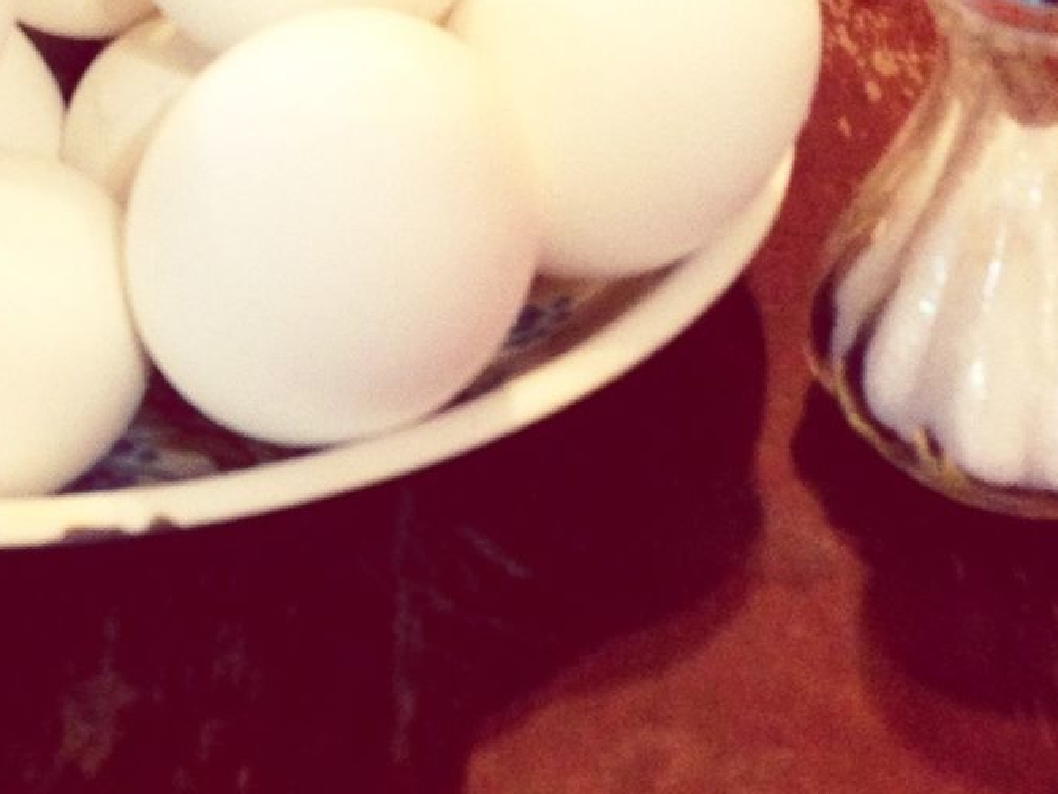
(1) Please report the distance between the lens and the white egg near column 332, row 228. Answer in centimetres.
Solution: It's about 31.3 centimetres away.
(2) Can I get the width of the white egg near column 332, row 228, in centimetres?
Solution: roughly 4.4 centimetres
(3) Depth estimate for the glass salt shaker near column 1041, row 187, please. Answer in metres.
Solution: Its depth is about 0.340 metres.
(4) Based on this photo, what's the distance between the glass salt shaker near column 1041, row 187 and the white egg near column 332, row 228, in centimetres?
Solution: roughly 8.8 centimetres
